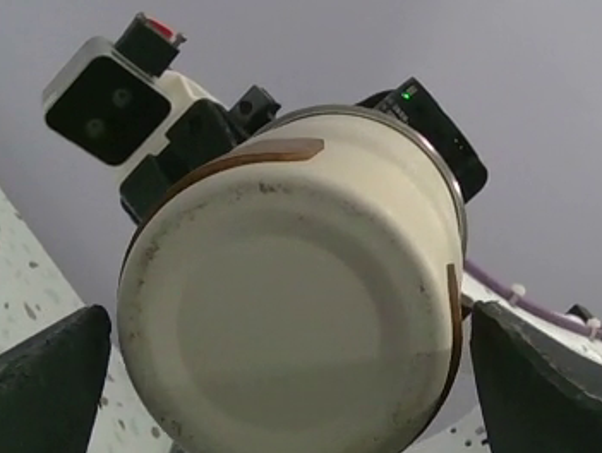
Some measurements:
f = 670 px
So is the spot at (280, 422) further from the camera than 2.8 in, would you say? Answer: Yes
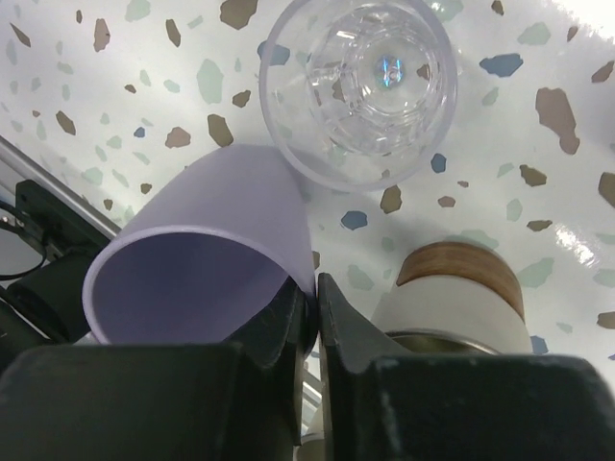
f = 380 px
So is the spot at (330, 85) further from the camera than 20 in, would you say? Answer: No
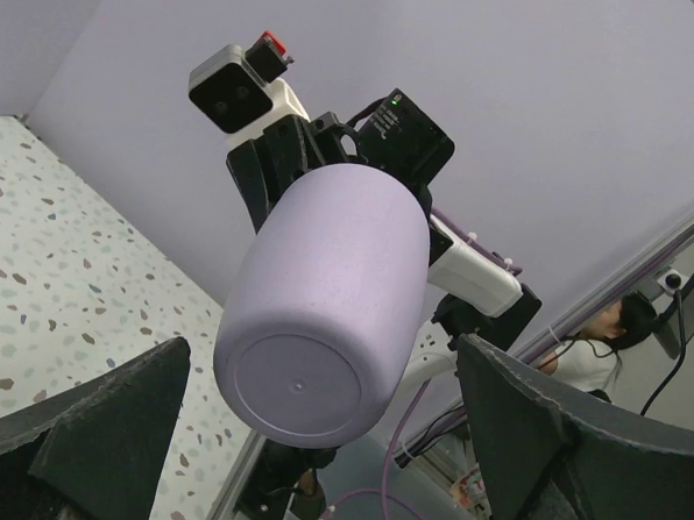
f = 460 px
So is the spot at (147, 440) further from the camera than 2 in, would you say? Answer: Yes
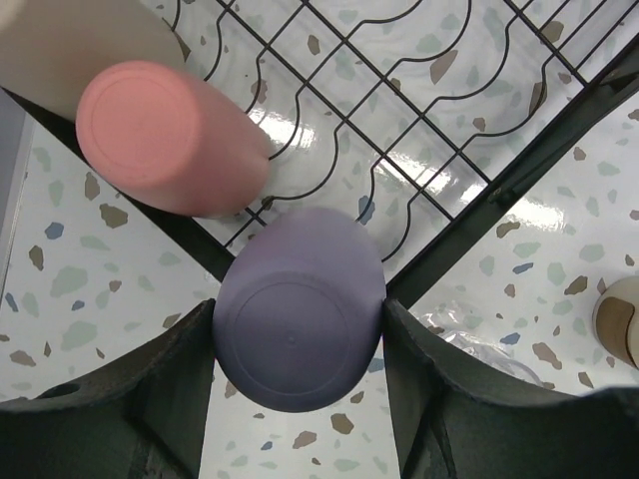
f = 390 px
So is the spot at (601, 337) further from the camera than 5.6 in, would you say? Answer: Yes
